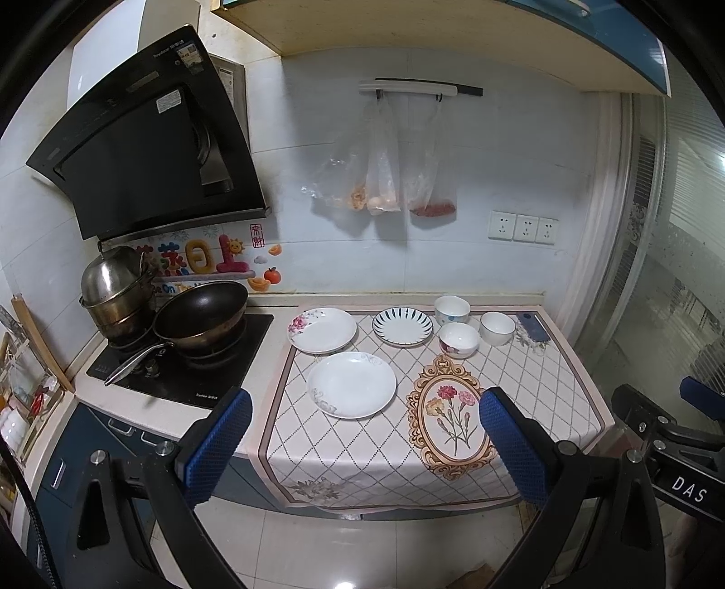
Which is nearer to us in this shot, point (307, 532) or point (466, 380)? point (466, 380)
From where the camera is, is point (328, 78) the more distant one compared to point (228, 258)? no
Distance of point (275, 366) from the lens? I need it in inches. 28.6
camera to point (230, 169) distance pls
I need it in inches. 23.6
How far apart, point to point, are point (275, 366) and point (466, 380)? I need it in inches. 20.2
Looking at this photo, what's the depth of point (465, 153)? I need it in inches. 26.2
